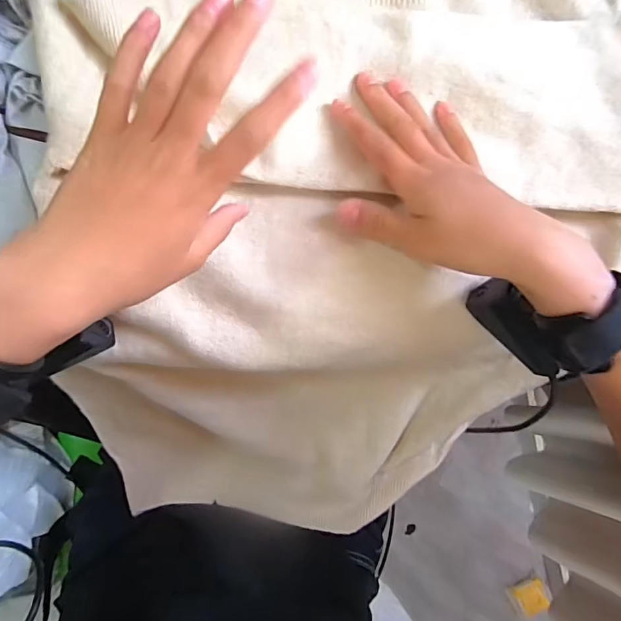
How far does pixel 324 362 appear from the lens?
30.6 cm

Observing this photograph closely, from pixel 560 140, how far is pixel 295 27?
187 mm

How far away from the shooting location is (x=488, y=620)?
100.6 centimetres

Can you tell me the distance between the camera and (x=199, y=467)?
1.378 ft

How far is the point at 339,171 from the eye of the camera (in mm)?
293

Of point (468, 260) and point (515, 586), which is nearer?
point (468, 260)

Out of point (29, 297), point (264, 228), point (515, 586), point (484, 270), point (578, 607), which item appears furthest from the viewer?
point (515, 586)

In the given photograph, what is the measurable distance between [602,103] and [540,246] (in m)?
0.144

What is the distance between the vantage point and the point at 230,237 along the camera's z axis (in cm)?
28.5

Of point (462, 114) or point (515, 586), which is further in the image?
point (515, 586)

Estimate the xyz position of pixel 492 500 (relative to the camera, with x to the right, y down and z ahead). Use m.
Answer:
(0.424, 0.455, 1.081)

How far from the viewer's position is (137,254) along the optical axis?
0.193 meters

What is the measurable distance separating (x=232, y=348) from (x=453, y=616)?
1.046 meters

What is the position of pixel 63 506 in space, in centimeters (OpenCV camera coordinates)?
(-29.8, 23.6, 51.4)

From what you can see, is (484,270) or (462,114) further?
(462,114)

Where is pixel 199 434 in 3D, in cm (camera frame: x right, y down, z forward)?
(-10.7, 11.8, 41.6)

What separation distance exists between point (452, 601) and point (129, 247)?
1.143 meters

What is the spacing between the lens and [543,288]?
0.806ft

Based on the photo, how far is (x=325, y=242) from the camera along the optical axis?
11.81 inches

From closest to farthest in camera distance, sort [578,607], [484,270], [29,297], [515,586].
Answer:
[29,297] < [484,270] < [578,607] < [515,586]

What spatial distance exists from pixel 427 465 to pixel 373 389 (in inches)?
4.33

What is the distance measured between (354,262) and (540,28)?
0.206 meters

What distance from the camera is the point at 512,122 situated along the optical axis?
31.5 cm
